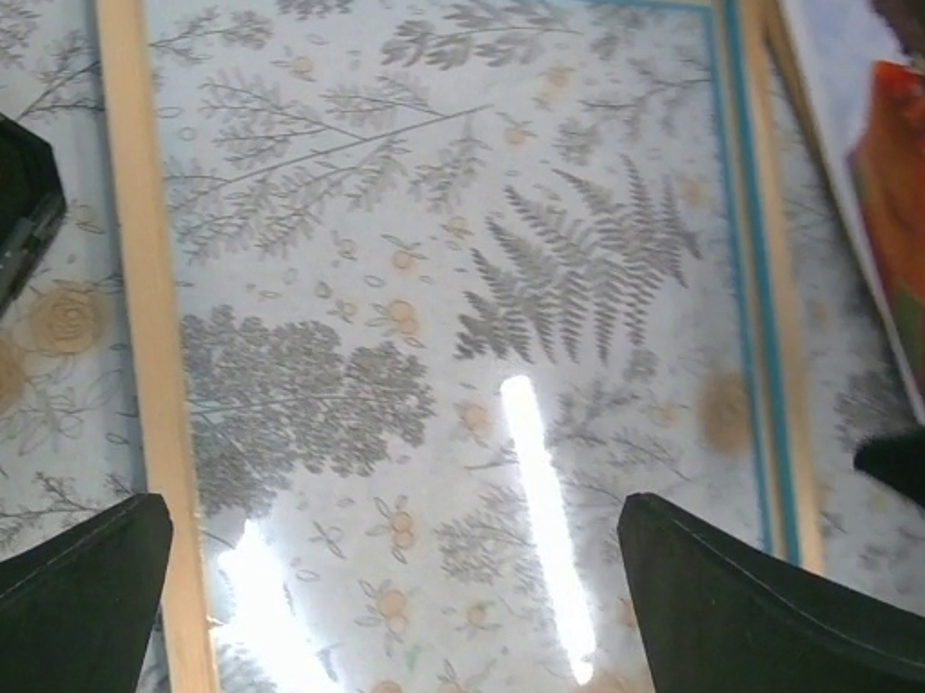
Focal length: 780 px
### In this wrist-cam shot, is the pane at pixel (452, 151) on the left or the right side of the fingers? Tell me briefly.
My answer: right.

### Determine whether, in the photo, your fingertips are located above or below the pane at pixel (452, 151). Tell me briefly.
The fingertips appear below the pane at pixel (452, 151) in the photo.

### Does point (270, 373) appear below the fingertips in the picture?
No.

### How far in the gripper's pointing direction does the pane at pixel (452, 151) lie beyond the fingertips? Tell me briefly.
About 25 centimeters, forward only.

